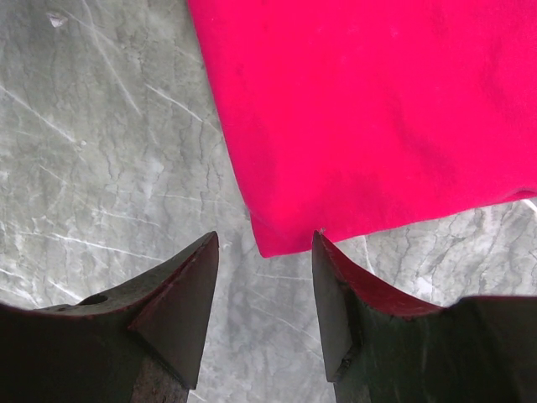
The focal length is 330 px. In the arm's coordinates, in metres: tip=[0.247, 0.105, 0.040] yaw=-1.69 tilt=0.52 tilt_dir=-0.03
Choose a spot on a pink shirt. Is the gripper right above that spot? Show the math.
Pink shirt: at (377, 108)
Where the gripper would land: (267, 219)
Offset right in the picture ~ 0.051 m
Offset up in the picture ~ 0.055 m
Picture right, in the arm's axes = (cos(yaw), sin(yaw)) = (cos(-1.69), sin(-1.69)) = (-0.119, -0.993)
Picture up, in the arm's axes = (-sin(yaw), cos(yaw)) = (0.993, -0.119)
Move = offset right * picture right + offset up * picture up = 0.051 * (-0.119, -0.993) + 0.055 * (0.993, -0.119) = (0.049, -0.057) m
New position = tip + move = (0.247, 0.105) + (0.049, -0.057) = (0.296, 0.048) m
Length of the move = sqrt(0.049**2 + (-0.057)**2) = 0.075 m
Lined up (within 0.02 m)? 0.075 >= 0.02, so no
